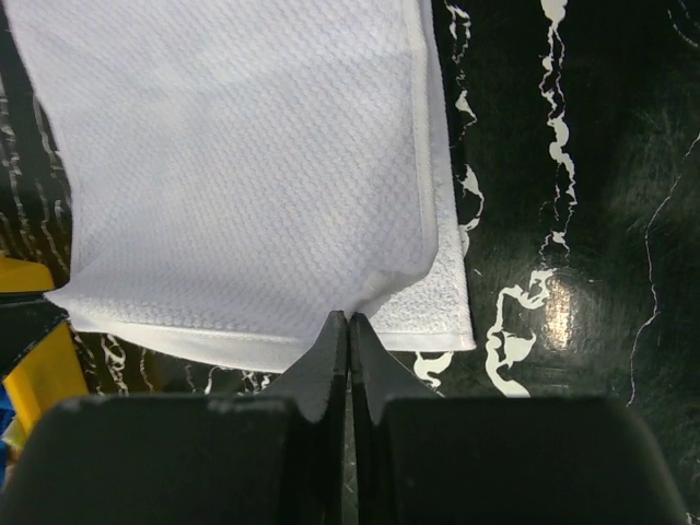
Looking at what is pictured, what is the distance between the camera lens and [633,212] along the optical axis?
17.2 centimetres

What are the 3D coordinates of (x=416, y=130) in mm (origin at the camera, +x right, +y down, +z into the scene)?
(27, -61, 190)

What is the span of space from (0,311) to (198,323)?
115 mm

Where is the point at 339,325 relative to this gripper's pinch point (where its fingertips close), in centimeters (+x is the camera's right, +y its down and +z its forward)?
(-0.3, -0.2, -2.1)

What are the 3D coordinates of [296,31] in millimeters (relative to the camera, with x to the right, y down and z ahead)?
(-26, -109, 196)

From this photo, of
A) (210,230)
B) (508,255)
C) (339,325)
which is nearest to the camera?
(339,325)

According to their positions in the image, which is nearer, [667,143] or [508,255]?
[667,143]

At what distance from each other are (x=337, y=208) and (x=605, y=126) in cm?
11.7

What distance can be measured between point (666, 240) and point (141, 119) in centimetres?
27.3

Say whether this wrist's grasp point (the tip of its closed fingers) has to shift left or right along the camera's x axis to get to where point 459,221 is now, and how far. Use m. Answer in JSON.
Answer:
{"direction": "right", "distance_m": 0.052}

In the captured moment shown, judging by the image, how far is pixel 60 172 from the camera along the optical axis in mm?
314

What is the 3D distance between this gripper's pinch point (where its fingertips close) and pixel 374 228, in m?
0.064

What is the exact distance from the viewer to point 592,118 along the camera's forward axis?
0.167 m

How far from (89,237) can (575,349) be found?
28.5 cm

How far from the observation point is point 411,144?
0.191m

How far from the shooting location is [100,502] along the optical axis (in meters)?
0.029

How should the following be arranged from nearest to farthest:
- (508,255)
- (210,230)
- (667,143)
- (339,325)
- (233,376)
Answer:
(339,325), (667,143), (508,255), (210,230), (233,376)

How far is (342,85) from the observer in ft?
0.644

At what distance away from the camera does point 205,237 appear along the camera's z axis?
0.235 m

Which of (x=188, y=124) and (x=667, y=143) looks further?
(x=188, y=124)

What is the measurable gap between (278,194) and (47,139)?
0.691 ft

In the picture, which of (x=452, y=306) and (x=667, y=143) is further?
(x=452, y=306)

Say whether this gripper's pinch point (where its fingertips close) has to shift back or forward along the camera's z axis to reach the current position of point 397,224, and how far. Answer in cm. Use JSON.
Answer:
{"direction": "forward", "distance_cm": 4.7}

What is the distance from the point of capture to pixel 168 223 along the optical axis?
0.247 m

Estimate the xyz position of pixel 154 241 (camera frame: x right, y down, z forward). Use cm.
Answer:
(-11.7, -1.5, 24.9)

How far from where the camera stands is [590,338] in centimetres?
19.7

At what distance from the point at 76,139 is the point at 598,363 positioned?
1.068 ft
